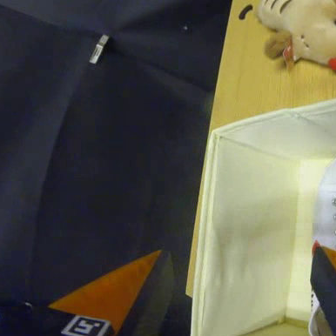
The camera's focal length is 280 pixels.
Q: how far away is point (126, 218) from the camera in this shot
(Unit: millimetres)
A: It's about 974 mm away.
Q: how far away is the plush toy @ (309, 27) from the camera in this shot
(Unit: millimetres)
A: It's about 317 mm away.
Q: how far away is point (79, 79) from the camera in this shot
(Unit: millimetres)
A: It's about 904 mm away.
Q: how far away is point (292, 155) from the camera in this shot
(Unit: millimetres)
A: It's about 325 mm away.
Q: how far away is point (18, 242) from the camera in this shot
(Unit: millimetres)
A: It's about 825 mm away.
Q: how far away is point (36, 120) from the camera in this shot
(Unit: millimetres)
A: It's about 854 mm away.
